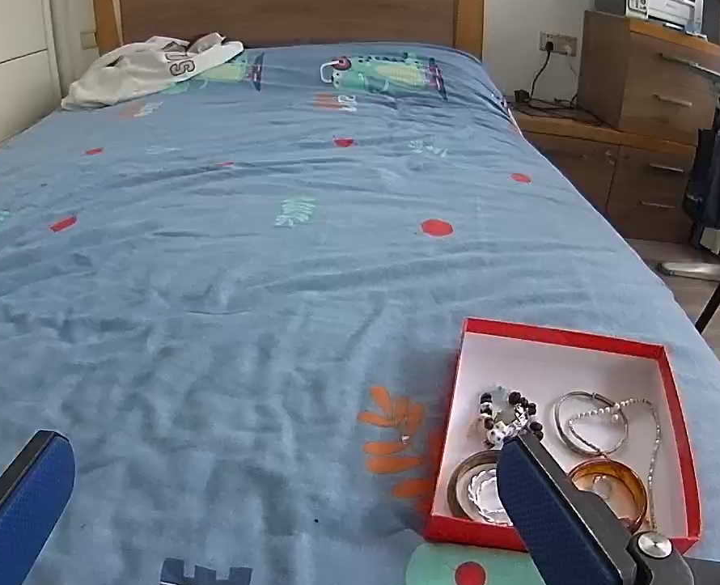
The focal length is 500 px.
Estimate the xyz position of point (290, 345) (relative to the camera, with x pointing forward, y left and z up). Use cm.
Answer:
(45.8, 6.4, -4.9)

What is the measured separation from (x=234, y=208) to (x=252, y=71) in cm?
94.5

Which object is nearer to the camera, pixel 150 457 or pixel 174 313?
pixel 150 457

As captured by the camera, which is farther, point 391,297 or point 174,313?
point 391,297

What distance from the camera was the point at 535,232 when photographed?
683mm

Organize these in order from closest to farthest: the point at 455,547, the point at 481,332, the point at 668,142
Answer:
the point at 455,547
the point at 481,332
the point at 668,142

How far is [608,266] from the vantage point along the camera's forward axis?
0.612 meters

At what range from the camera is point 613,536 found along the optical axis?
0.072 meters

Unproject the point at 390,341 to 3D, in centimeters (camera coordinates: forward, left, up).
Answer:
(47.1, -2.9, -4.6)

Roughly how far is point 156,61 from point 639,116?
1692 mm

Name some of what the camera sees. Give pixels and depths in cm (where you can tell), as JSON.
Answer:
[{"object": "clear faceted bangle", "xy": [472, 488]}, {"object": "blue patterned bedspread", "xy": [234, 265], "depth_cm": 56.9}, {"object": "pearl-and-silver chain", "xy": [654, 441]}, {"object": "amber glass bangle", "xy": [618, 488]}, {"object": "black-and-white beaded bracelet", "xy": [509, 415]}]

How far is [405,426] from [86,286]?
39.6 centimetres

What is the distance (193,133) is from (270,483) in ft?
2.940

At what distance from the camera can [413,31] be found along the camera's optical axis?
67.18 inches

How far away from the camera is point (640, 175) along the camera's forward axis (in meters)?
1.658

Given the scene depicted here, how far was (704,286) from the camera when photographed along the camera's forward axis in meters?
1.550

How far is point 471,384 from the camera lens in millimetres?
431

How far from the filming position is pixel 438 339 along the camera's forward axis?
480mm
